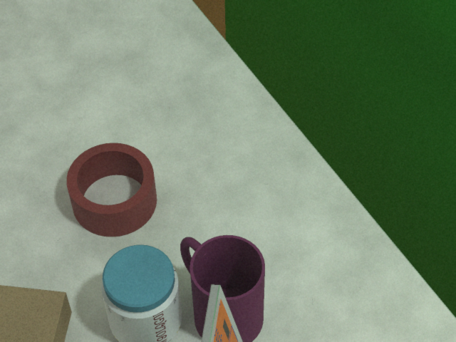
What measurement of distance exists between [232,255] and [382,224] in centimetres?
70.1

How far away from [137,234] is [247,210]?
5.18 inches

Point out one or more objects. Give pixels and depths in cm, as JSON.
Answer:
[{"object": "jar", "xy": [142, 295], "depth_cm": 98.6}, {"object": "mug", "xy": [234, 276], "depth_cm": 107.5}]

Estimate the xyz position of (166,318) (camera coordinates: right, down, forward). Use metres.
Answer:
(-0.063, 0.150, 1.015)

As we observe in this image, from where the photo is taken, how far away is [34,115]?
125.1 cm

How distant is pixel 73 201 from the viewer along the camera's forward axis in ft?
3.68

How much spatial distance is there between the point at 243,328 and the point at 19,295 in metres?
0.24

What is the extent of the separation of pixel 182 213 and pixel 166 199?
28 mm

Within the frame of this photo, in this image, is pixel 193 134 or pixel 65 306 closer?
pixel 65 306

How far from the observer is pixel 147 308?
985 mm

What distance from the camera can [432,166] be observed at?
144.6cm

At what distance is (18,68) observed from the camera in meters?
1.30

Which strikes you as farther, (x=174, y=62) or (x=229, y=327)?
(x=174, y=62)

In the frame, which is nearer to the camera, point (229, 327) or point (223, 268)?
point (229, 327)

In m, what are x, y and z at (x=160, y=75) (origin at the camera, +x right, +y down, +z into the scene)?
(-0.087, -0.123, 1.287)

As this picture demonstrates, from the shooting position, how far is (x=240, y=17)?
72.62 inches

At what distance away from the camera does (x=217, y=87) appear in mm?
1274

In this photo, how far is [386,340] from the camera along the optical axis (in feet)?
3.48
